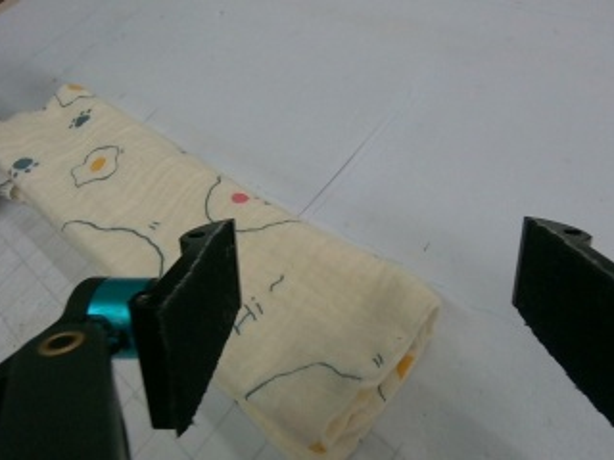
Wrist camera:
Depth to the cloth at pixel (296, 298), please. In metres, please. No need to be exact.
Roughly 0.15 meters.
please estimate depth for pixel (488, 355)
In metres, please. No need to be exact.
Roughly 0.15 meters.
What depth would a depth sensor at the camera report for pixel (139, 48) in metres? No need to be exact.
Roughly 0.33 meters.
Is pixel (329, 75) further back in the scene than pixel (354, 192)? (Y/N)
Y.
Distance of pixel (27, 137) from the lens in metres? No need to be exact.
Roughly 0.26 meters.
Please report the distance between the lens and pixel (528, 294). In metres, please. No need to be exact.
Roughly 0.10 meters.
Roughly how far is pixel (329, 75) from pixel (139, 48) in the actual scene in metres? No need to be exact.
Roughly 0.17 meters.
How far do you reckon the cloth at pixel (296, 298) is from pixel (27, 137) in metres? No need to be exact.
Roughly 0.21 meters.
